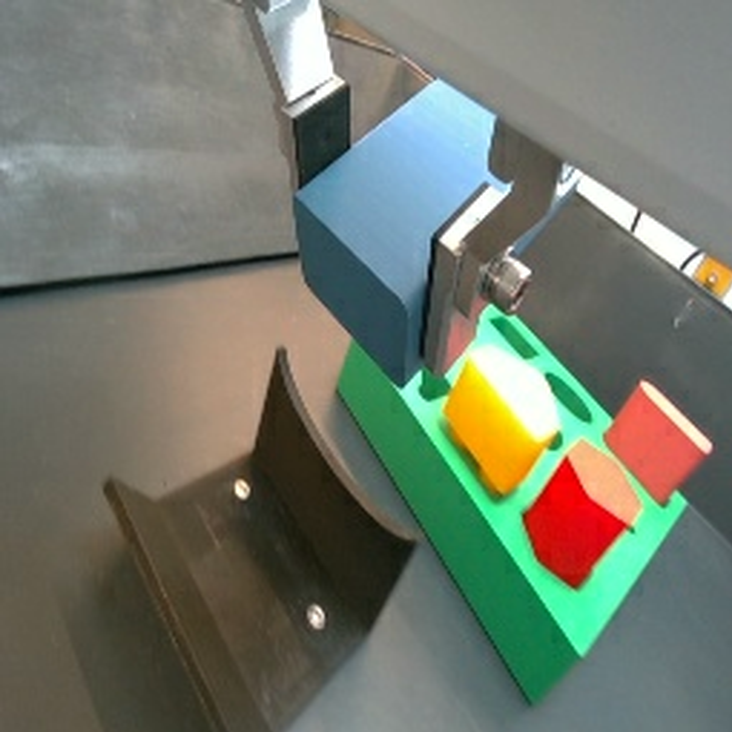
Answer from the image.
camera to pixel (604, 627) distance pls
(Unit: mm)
343 millimetres.
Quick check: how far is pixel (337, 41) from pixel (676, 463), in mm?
523 millimetres.
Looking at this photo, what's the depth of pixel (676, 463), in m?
0.367 metres.
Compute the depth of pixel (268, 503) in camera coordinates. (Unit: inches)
11.3 inches.
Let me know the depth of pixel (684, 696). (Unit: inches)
13.1 inches.
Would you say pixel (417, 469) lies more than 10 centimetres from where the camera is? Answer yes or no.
Yes.
